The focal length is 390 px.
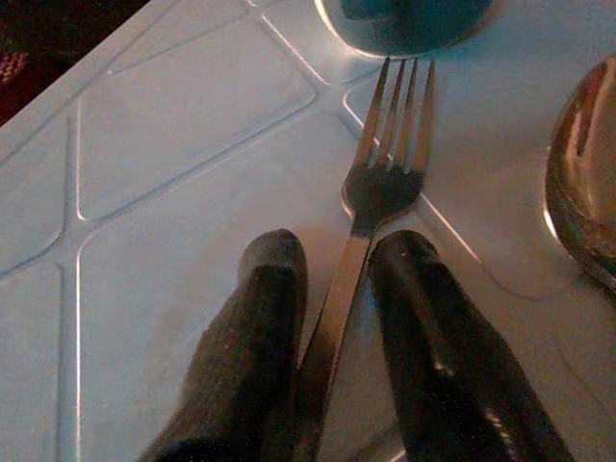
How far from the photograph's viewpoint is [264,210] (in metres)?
0.126

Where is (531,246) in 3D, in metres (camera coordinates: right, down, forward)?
(0.059, 0.005, 0.102)

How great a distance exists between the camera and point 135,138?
15.5 cm

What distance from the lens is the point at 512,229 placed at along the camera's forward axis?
0.105 metres

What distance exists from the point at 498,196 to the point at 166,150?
115 millimetres

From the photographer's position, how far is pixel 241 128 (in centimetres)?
14.4

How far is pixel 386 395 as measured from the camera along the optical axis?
8.5 cm

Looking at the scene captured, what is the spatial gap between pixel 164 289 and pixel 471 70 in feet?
0.409

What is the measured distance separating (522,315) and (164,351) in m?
0.092

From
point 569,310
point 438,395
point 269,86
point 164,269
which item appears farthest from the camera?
point 269,86

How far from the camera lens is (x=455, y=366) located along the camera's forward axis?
6.0cm

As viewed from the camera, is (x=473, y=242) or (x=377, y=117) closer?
(x=473, y=242)

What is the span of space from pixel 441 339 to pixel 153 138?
132 millimetres

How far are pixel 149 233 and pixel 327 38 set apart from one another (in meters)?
0.107

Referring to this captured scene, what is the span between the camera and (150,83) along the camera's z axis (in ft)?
0.577

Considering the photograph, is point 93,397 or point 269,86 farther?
point 269,86

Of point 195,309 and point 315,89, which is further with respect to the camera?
point 315,89

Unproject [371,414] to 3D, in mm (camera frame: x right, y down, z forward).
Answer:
(13, 40, 83)

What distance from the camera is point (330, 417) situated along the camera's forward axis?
0.277 ft

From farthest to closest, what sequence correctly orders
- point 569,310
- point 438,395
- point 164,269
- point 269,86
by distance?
point 269,86, point 164,269, point 569,310, point 438,395

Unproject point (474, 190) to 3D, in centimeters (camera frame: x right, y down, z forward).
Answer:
(4.9, -1.1, 11.4)

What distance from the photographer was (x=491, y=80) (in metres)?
0.131

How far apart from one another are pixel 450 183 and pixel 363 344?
56 millimetres
